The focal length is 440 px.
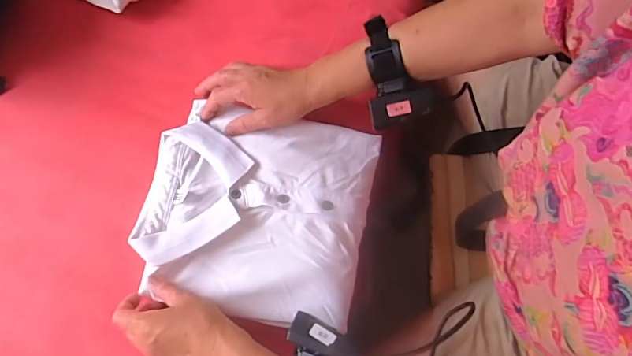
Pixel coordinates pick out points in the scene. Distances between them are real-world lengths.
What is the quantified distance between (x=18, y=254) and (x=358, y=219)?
1.318 ft

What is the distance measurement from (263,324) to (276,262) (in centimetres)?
6.7

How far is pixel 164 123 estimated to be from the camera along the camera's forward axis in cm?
56.5

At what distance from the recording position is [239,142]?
53.5 centimetres

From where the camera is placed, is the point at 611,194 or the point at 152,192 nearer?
the point at 611,194

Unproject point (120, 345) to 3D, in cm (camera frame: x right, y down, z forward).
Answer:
(-21.9, 18.8, 49.7)

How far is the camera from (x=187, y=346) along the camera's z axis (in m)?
0.42

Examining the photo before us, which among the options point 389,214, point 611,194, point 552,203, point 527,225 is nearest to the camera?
point 611,194

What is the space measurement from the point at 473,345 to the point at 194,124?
0.43 m

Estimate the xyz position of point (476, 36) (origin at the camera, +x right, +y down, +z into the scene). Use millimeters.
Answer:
(149, -131, 412)

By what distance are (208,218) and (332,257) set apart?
0.15 meters

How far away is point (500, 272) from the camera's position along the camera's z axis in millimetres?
487

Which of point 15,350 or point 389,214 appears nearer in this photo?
point 15,350

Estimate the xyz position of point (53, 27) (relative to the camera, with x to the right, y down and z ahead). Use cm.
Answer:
(-34.6, -19.7, 58.3)

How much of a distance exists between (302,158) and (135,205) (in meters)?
0.21

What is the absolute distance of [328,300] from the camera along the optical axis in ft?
1.58

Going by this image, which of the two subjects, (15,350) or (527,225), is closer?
(527,225)

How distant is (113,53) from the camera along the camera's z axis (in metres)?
0.58

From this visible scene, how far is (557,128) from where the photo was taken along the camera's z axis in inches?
13.78

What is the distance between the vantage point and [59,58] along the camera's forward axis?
1.896 feet

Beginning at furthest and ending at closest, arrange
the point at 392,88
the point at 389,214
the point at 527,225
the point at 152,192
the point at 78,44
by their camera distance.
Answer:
the point at 389,214, the point at 78,44, the point at 152,192, the point at 392,88, the point at 527,225

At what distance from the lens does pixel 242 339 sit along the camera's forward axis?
16.41 inches

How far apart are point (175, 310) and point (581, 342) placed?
35.3 cm
